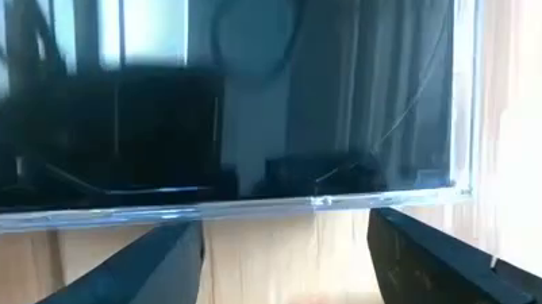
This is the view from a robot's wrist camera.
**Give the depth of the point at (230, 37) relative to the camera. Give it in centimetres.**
Approximately 10.9 centimetres

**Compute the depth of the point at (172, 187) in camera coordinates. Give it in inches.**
Approximately 4.3 inches

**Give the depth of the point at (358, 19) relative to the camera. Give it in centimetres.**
Approximately 11.5 centimetres

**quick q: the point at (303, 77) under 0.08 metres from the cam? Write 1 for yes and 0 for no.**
0

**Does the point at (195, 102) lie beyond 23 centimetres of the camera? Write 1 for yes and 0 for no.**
0

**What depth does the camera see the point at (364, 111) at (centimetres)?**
Approximately 11.7 centimetres

